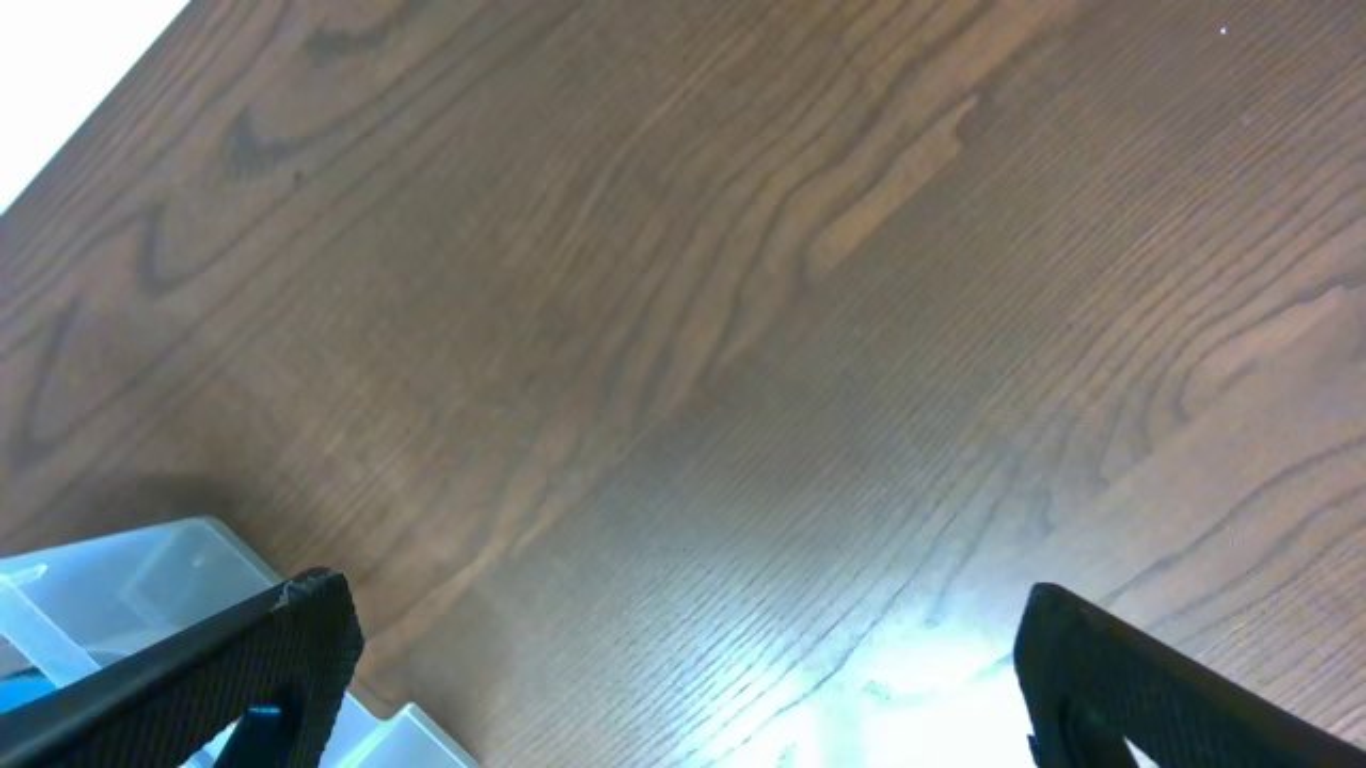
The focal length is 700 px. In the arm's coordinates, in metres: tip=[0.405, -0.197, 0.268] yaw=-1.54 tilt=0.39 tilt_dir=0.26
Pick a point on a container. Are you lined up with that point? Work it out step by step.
Container: pixel (107, 577)
Going straight down, the gripper lands at: (727, 422)
Offset right in the image ≈ -0.283 m
Offset up in the image ≈ -0.067 m
Image right, in the arm's axes = (cos(yaw), sin(yaw)) = (cos(-1.54), sin(-1.54)) = (0.031, -1.000)
Image up, in the arm's axes = (-sin(yaw), cos(yaw)) = (1.000, 0.031)
Move = offset right * image right + offset up * image up = -0.283 * (0.031, -1.000) + (-0.067) * (1.000, 0.031) = (-0.076, 0.281) m
Target = tip + move = (0.405, -0.197) + (-0.076, 0.281) = (0.329, 0.084) m
Distance to move = sqrt((-0.076)^2 + 0.281^2) = 0.291 m
Lined up (within 0.02 m)? 0.291 >= 0.02, so no
